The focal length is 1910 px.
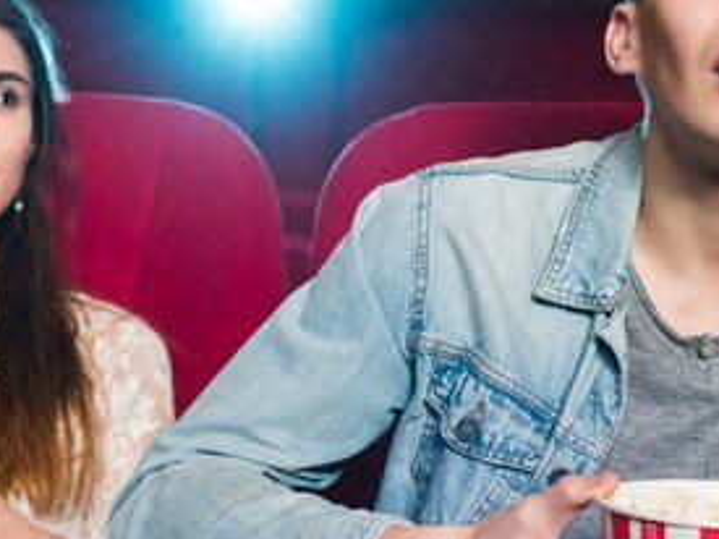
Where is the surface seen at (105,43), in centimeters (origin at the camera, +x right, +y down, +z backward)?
(-63, -56, -474)

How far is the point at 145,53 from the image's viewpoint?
4649 millimetres

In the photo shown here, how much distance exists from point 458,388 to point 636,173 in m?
0.22

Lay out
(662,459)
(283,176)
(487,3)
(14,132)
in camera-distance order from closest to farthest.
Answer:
(662,459) < (14,132) < (283,176) < (487,3)

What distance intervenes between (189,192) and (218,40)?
9.86 ft

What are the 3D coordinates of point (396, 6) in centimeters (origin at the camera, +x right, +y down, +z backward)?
(10, -75, -543)

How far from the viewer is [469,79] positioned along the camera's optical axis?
15.3 feet

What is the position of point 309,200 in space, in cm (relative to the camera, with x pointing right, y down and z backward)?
(-8, -12, -326)

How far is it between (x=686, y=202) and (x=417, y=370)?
0.24 meters

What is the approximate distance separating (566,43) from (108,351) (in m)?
3.16

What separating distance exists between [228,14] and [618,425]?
3.54 meters

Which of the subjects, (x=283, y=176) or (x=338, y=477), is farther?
(x=283, y=176)

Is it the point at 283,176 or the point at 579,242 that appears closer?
the point at 579,242

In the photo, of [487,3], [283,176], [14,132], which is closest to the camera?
[14,132]

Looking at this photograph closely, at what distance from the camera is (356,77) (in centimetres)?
476

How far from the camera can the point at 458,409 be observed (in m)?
1.41

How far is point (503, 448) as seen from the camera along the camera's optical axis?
4.59 feet

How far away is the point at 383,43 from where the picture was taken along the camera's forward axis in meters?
4.91

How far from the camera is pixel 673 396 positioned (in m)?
1.39

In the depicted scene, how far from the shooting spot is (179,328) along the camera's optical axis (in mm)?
1749

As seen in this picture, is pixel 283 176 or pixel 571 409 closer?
pixel 571 409

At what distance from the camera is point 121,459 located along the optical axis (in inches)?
64.0

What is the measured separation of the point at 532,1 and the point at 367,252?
5.50 metres
